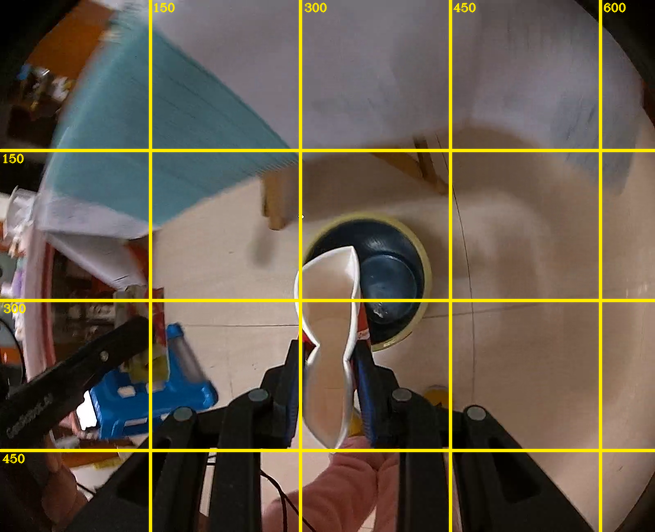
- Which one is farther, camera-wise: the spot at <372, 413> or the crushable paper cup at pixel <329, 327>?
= crushable paper cup at pixel <329, 327>
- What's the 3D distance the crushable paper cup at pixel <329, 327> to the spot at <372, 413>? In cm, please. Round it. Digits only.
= 5
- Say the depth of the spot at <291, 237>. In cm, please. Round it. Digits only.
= 76
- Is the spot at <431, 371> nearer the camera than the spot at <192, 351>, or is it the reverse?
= spot at <431, 371>
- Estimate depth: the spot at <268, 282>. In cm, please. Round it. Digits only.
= 78
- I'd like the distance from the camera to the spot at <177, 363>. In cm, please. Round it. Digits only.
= 83
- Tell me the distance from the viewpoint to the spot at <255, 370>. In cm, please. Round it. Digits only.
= 77
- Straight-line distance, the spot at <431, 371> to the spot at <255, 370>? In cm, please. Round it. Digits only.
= 55
